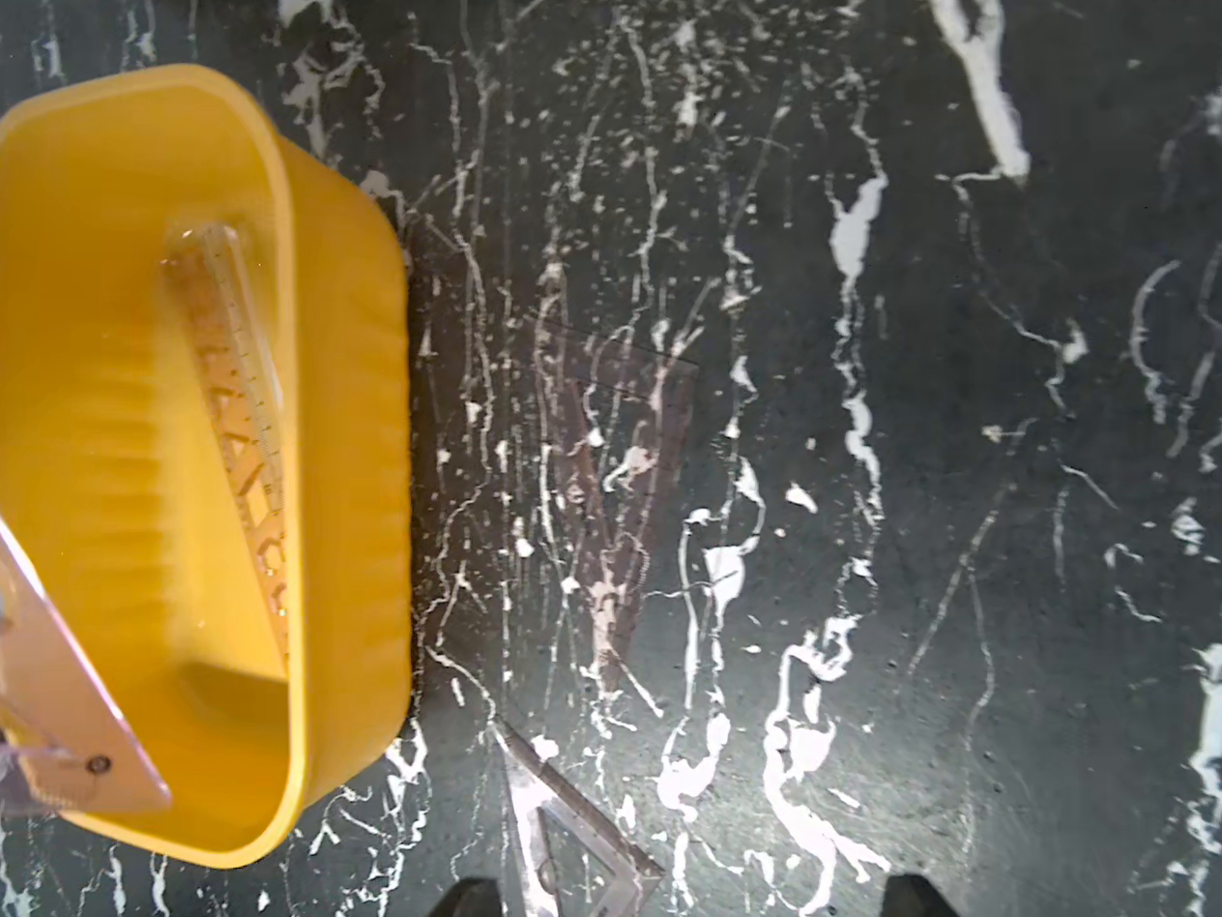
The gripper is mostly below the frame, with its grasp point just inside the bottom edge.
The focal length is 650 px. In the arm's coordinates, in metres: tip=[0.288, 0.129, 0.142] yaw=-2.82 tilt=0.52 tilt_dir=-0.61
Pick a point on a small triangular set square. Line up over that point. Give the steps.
Small triangular set square: at (570, 884)
Where the gripper would land: (823, 682)
Gap right in the image: about -0.097 m
Gap up in the image: about -0.086 m
Image right, in the arm's axes = (cos(yaw), sin(yaw)) = (cos(-2.82), sin(-2.82)) = (-0.949, -0.316)
Image up, in the arm's axes = (-sin(yaw), cos(yaw)) = (0.316, -0.949)
Move = gap right * image right + gap up * image up = -0.097 * (-0.949, -0.316) + (-0.086) * (0.316, -0.949) = (0.065, 0.112) m
Target = tip + move = (0.288, 0.129) + (0.065, 0.112) = (0.353, 0.241) m
Distance to move = sqrt(0.065^2 + 0.112^2) = 0.129 m
Already lined up (within 0.02 m)? 0.129 >= 0.02, so no
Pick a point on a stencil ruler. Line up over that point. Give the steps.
Stencil ruler: at (234, 433)
Where the gripper would land: (823, 682)
Gap right in the image: about -0.262 m
Gap up in the image: about 0.082 m
Image right, in the arm's axes = (cos(yaw), sin(yaw)) = (cos(-2.82), sin(-2.82)) = (-0.949, -0.316)
Image up, in the arm's axes = (-sin(yaw), cos(yaw)) = (0.316, -0.949)
Move = gap right * image right + gap up * image up = -0.262 * (-0.949, -0.316) + 0.082 * (0.316, -0.949) = (0.275, 0.005) m
Target = tip + move = (0.288, 0.129) + (0.275, 0.005) = (0.563, 0.134) m
Distance to move = sqrt(0.275^2 + 0.005^2) = 0.275 m
Already lined up (within 0.02 m)? 0.275 >= 0.02, so no
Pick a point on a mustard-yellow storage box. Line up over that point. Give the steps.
Mustard-yellow storage box: at (355, 283)
Where the gripper would land: (823, 682)
Gap right in the image: about -0.156 m
Gap up in the image: about 0.125 m
Image right, in the arm's axes = (cos(yaw), sin(yaw)) = (cos(-2.82), sin(-2.82)) = (-0.949, -0.316)
Image up, in the arm's axes = (-sin(yaw), cos(yaw)) = (0.316, -0.949)
Move = gap right * image right + gap up * image up = -0.156 * (-0.949, -0.316) + 0.125 * (0.316, -0.949) = (0.188, -0.069) m
Target = tip + move = (0.288, 0.129) + (0.188, -0.069) = (0.476, 0.060) m
Distance to move = sqrt(0.188^2 + (-0.069)^2) = 0.200 m
Already lined up (within 0.02 m)? 0.200 >= 0.02, so no
